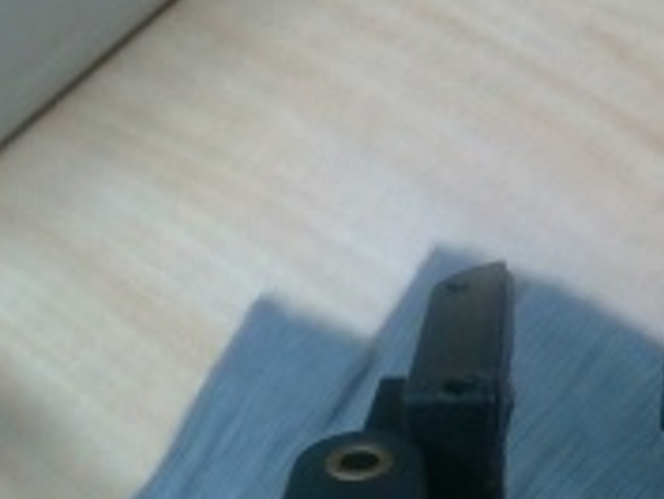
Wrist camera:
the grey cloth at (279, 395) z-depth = 7.8 in
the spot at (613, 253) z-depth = 7.8 in
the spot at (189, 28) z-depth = 11.6 in
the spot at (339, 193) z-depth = 9.2 in
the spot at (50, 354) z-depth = 9.0 in
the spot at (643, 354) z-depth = 6.6 in
